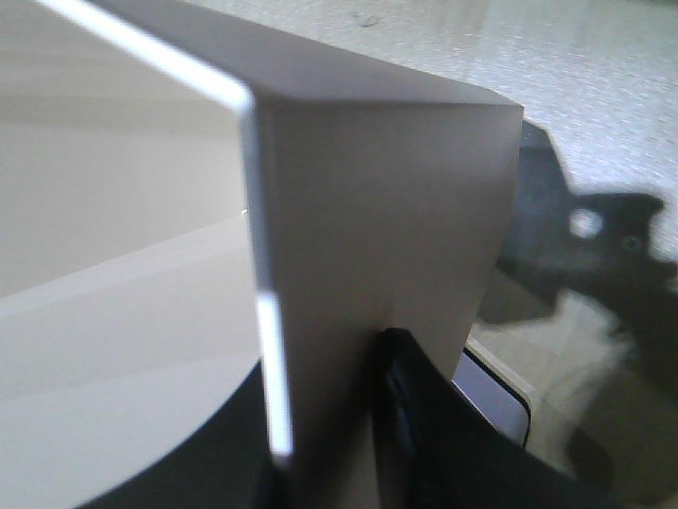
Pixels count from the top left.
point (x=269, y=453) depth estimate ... 7 centimetres
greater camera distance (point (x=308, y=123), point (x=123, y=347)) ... point (x=123, y=347)
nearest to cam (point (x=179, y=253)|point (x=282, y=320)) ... point (x=282, y=320)
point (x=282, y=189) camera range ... 8 centimetres
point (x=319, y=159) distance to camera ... 8 centimetres
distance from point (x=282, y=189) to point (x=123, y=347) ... 28 centimetres
